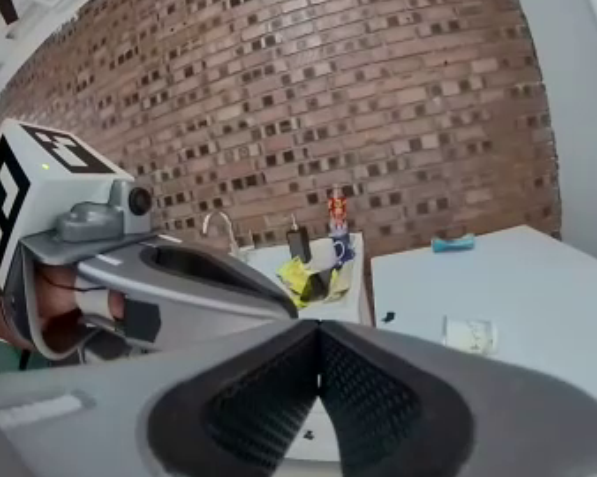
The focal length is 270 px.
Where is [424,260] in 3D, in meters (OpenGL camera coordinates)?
(0.401, -0.081, -0.816)

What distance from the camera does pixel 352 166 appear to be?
966 mm

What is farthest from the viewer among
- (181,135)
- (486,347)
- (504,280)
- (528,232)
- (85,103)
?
(85,103)

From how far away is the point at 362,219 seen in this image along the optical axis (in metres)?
1.02

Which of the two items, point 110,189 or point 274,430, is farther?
point 110,189

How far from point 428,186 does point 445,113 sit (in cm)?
28.0

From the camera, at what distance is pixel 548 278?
49.9 centimetres

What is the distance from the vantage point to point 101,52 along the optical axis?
3.546 feet

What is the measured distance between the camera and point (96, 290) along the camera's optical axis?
0.387 ft

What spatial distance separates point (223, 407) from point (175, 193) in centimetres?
128.3

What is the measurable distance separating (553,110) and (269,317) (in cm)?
121.5

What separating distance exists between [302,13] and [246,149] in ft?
1.97

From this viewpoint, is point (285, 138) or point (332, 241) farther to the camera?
point (285, 138)

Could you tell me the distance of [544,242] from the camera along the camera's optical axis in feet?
2.11

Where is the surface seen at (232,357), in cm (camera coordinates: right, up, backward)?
(-2.1, -3.8, -8.4)

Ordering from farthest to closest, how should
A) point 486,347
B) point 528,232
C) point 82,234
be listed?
point 528,232
point 486,347
point 82,234

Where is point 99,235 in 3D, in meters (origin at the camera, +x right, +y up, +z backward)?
(-0.116, -0.003, -0.141)

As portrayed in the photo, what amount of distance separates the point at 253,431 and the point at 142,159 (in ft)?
4.65

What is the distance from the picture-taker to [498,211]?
0.88 metres

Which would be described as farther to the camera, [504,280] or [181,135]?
[181,135]

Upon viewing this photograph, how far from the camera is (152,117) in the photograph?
1.11 metres

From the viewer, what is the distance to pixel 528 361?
1.119 ft

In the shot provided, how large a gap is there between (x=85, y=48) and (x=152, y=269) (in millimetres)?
1869
